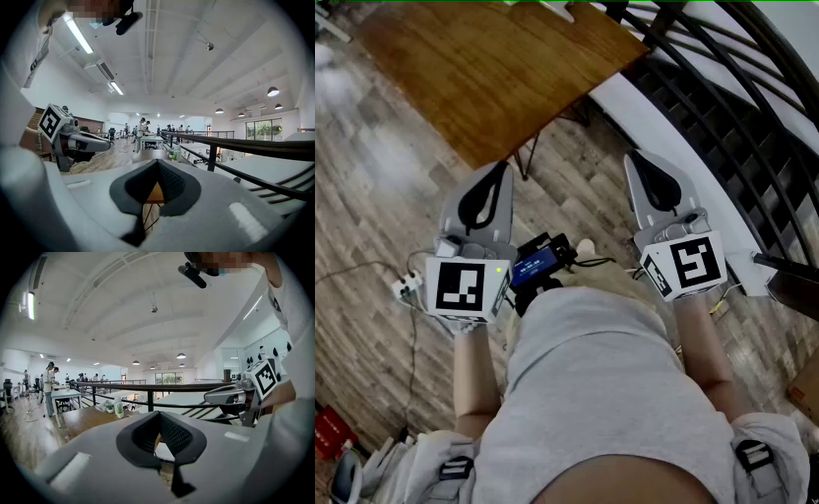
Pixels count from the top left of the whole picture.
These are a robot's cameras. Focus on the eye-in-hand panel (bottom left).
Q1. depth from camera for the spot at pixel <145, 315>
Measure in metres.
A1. 2.38

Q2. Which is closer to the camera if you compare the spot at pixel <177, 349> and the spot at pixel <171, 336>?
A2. spot at pixel <171, 336>

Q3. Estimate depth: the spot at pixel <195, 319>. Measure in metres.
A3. 2.46

